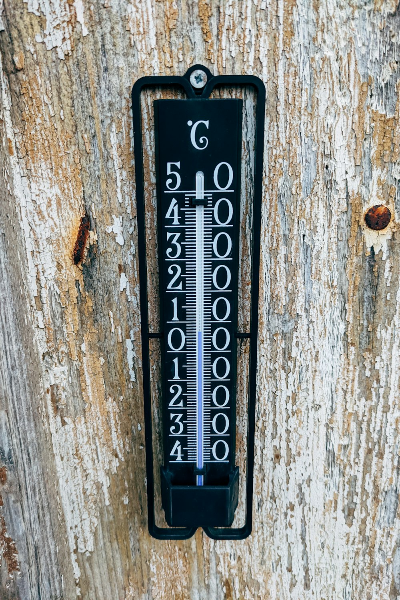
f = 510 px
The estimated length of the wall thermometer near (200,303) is 20 cm.
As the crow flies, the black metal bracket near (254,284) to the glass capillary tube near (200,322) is 3 cm.
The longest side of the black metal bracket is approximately 20 cm.
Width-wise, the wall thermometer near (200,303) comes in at 5 cm.
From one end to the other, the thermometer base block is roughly 3 cm.
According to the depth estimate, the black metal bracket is 22 cm from the camera.
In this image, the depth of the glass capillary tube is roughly 22 cm.
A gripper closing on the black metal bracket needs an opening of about 5 cm.
